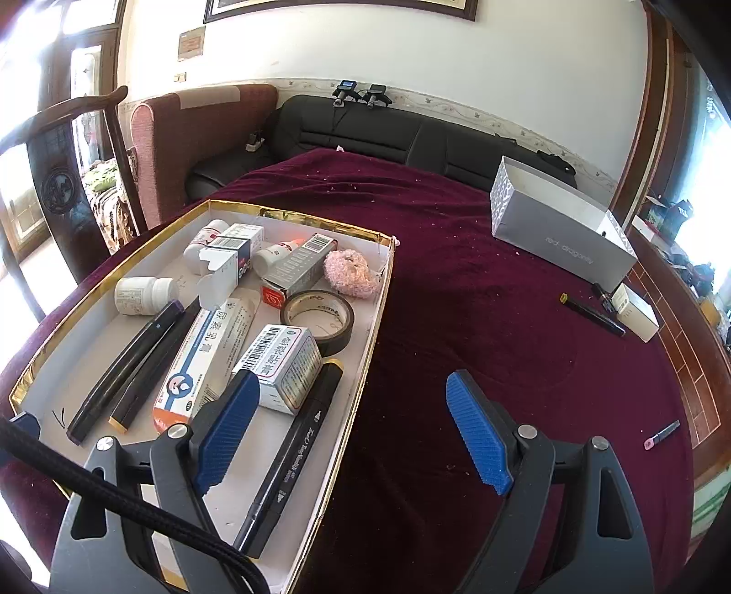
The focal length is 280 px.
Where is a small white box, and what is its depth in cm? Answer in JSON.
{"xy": [285, 359], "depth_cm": 15.2}
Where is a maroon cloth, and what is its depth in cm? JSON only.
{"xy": [410, 516], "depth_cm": 13.0}
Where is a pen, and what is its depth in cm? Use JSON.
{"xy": [275, 491], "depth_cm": 11.9}
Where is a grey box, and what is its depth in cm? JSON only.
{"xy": [539, 213], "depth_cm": 34.6}
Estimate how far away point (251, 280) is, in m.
0.247
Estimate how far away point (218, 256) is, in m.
0.208
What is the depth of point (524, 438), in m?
0.064
